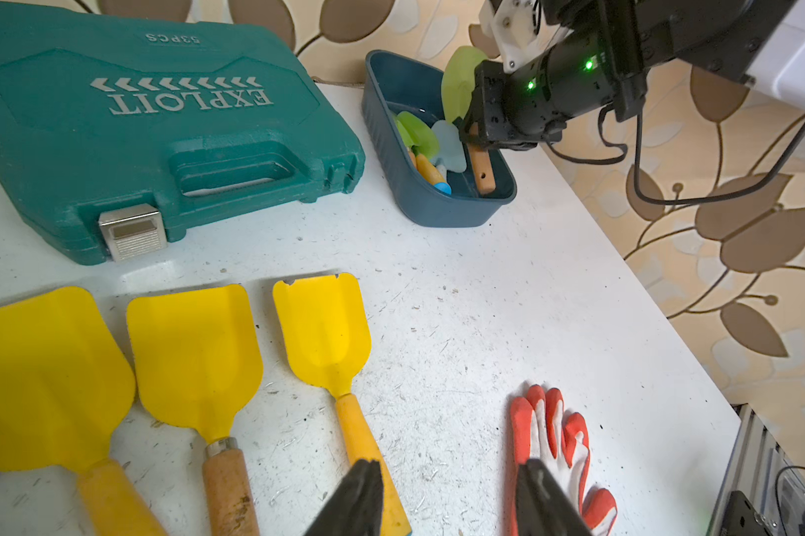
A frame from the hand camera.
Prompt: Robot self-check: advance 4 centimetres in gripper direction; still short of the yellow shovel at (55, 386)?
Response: yes

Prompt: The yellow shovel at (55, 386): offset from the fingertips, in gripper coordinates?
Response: 227 millimetres left / 46 millimetres down / 85 millimetres forward

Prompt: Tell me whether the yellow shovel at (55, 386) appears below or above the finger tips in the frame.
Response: above

